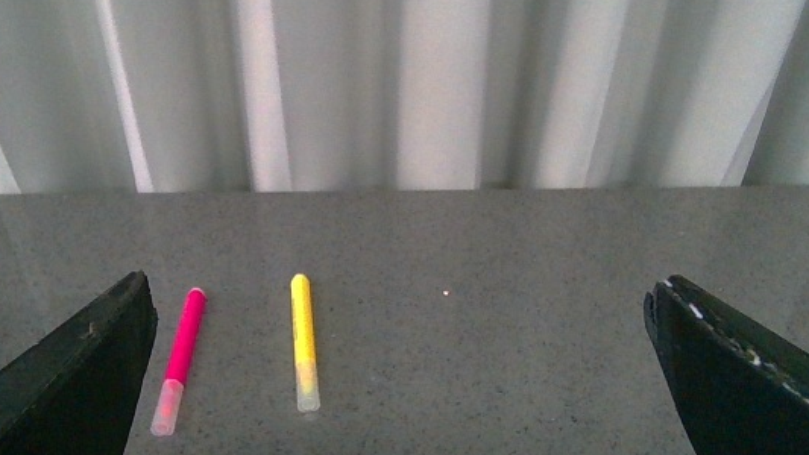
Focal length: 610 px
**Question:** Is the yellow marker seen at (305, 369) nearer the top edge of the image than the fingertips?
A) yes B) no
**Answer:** B) no

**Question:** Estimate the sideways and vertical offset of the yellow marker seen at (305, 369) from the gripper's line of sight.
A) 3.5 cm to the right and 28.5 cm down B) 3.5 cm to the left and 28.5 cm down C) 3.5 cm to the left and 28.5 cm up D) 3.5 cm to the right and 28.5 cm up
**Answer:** B) 3.5 cm to the left and 28.5 cm down

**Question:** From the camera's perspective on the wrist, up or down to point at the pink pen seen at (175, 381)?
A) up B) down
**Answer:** B) down

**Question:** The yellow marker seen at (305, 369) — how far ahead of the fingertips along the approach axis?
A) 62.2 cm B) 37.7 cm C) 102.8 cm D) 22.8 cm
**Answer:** D) 22.8 cm

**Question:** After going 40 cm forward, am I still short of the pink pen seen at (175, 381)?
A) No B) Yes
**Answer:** A) No

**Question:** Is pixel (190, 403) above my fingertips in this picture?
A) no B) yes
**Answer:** A) no

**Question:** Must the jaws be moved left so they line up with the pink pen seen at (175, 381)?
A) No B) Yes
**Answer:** B) Yes

